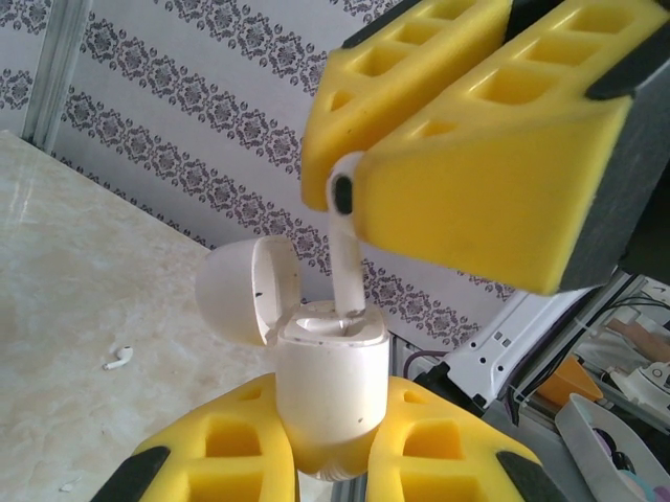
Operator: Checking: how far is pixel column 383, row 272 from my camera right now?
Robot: 761 mm
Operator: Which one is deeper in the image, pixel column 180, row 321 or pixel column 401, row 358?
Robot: Pixel column 401, row 358
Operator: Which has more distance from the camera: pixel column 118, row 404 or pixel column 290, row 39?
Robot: Pixel column 290, row 39
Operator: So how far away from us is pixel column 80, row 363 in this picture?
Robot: 405 mm
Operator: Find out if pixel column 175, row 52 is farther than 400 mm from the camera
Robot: Yes
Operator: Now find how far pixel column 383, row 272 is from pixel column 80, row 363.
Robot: 504 mm
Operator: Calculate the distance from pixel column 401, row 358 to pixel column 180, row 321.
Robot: 393 mm
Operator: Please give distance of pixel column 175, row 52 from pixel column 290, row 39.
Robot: 202 mm
